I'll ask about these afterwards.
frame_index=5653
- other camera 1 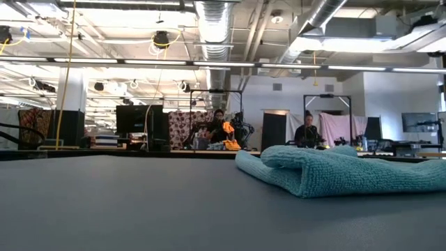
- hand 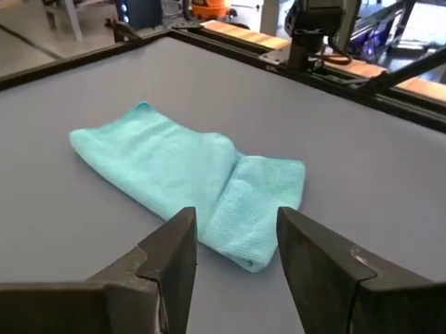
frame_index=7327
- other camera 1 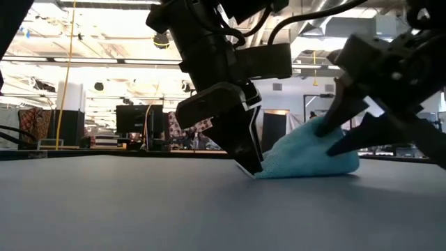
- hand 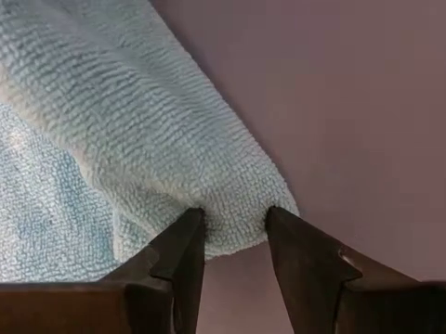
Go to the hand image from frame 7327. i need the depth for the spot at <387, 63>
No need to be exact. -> 11 centimeters
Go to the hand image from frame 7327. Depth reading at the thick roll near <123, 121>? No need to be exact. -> 10 centimeters
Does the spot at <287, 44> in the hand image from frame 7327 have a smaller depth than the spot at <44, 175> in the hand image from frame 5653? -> yes
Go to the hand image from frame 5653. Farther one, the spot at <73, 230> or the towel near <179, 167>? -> the towel near <179, 167>
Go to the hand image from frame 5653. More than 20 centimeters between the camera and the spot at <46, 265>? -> yes
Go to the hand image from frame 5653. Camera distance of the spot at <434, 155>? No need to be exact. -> 46 centimeters
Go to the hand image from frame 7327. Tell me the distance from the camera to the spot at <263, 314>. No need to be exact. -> 11 centimeters
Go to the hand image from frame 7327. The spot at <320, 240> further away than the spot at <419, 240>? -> no
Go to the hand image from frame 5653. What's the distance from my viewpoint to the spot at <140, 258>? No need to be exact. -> 7 centimeters
